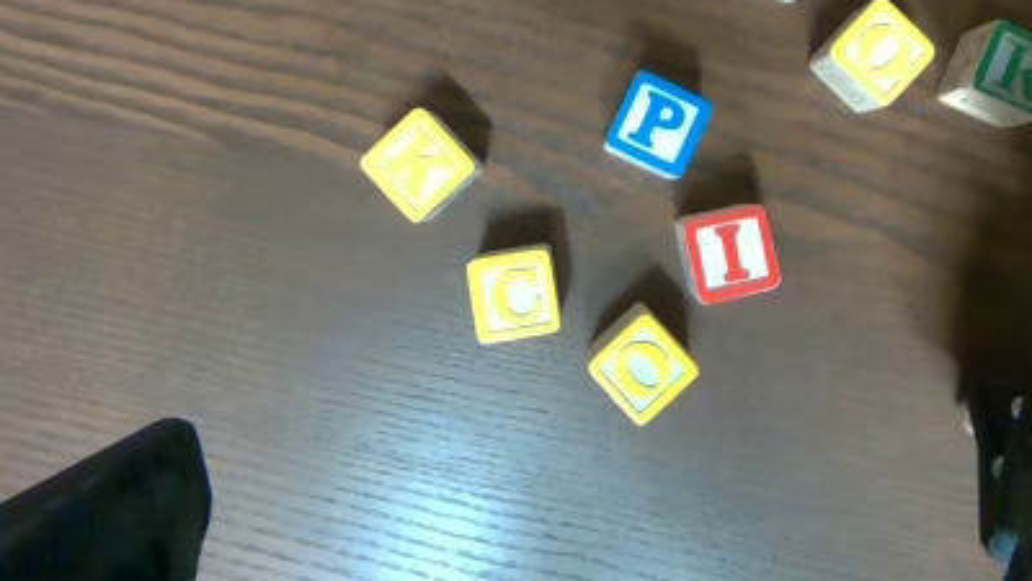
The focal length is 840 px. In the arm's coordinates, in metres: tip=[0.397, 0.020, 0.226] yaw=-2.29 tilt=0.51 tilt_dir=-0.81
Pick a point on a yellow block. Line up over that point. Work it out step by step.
Yellow block: pixel (509, 277)
Spot straight below the gripper: (569, 291)
Offset right in the image ≈ -0.022 m
Offset up in the image ≈ 0.006 m
Image right, in the arm's axes = (cos(yaw), sin(yaw)) = (cos(-2.29), sin(-2.29)) = (-0.659, -0.752)
Image up, in the arm's axes = (-sin(yaw), cos(yaw)) = (0.752, -0.659)
Move = offset right × image right + offset up × image up = -0.022 × (-0.659, -0.752) + 0.006 × (0.752, -0.659) = (0.019, 0.013) m
Goal = tip + move = (0.397, 0.020) + (0.019, 0.013) = (0.416, 0.033) m
Length of the move = √(0.019² + 0.013²) = 0.023 m
Lined up already (within 0.02 m)? 0.023 ≥ 0.02, so no
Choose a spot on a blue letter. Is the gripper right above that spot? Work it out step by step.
Blue letter: pixel (664, 112)
Spot straight below the gripper: (569, 291)
Offset right in the image ≈ 0.033 m
Offset up in the image ≈ 0.066 m
Image right, in the arm's axes = (cos(yaw), sin(yaw)) = (cos(-2.29), sin(-2.29)) = (-0.659, -0.752)
Image up, in the arm's axes = (-sin(yaw), cos(yaw)) = (0.752, -0.659)
Move = offset right × image right + offset up × image up = 0.033 × (-0.659, -0.752) + 0.066 × (0.752, -0.659) = (0.028, -0.068) m
Goal = tip + move = (0.397, 0.020) + (0.028, -0.068) = (0.425, -0.048) m
Length of the move = √(0.028² + (-0.068)²) = 0.074 m
Lined up (within 0.02 m)? 0.074 ≥ 0.02, so no
